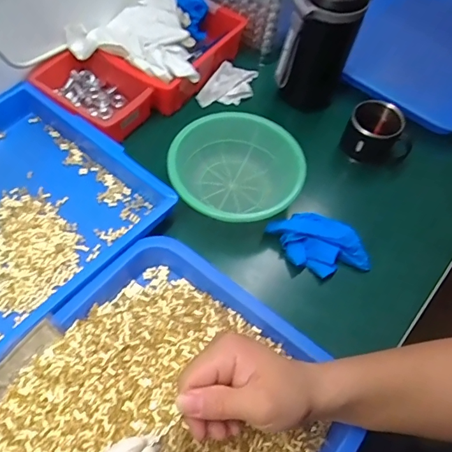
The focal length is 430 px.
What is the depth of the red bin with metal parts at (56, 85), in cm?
60.0
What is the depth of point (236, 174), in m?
0.522
